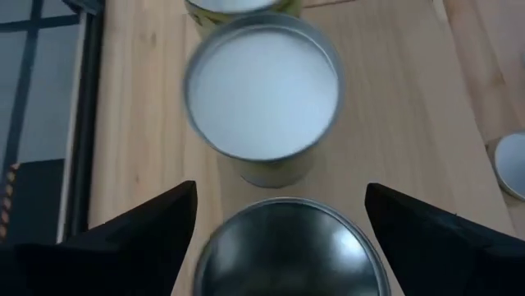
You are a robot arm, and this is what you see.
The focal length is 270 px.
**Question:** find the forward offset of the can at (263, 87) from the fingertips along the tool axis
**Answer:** The forward distance from the fingertips along the approach axis to the can at (263, 87) is 1.9 centimetres.

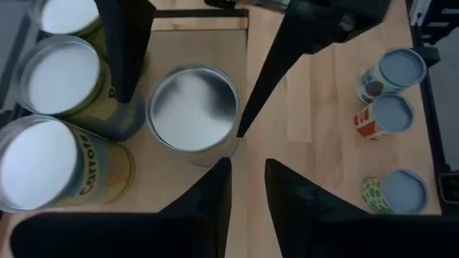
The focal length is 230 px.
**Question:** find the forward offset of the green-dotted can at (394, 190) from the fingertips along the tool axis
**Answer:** The forward distance from the fingertips along the approach axis to the green-dotted can at (394, 190) is 18.4 centimetres.

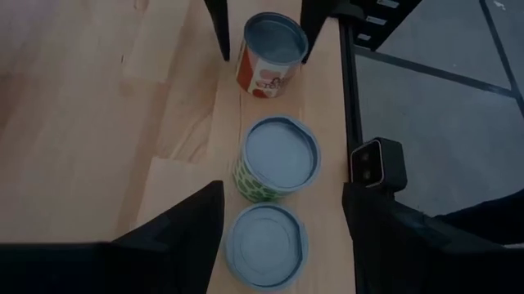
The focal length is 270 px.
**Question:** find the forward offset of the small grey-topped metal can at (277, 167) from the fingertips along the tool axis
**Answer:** The forward distance from the fingertips along the approach axis to the small grey-topped metal can at (277, 167) is 9.3 centimetres.

